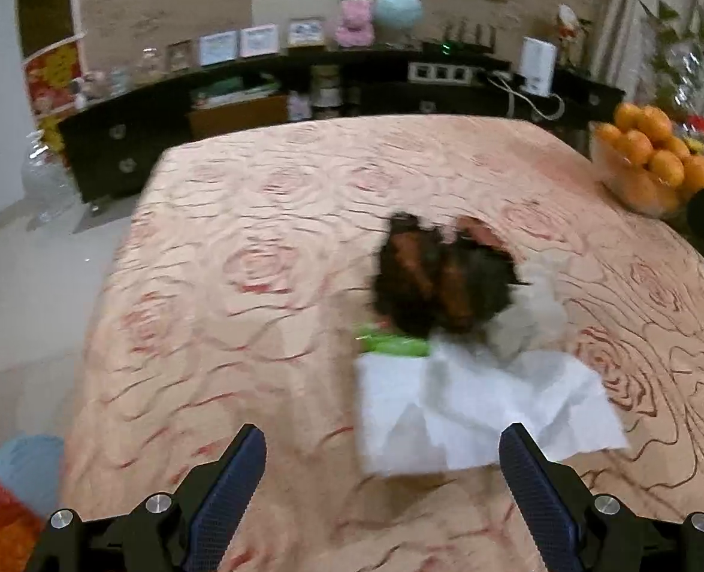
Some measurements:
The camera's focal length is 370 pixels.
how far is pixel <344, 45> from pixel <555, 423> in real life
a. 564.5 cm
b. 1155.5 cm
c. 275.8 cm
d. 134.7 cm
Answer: d. 134.7 cm
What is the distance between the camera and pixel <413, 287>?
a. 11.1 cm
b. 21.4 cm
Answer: b. 21.4 cm
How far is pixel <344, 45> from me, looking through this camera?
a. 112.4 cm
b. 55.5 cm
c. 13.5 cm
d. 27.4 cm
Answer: a. 112.4 cm
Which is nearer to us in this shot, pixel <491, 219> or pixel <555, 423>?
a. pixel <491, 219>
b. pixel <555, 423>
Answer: b. pixel <555, 423>
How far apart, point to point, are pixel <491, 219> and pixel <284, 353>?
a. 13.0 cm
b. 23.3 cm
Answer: b. 23.3 cm
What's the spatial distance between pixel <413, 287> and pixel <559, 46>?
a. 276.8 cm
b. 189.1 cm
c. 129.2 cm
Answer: b. 189.1 cm
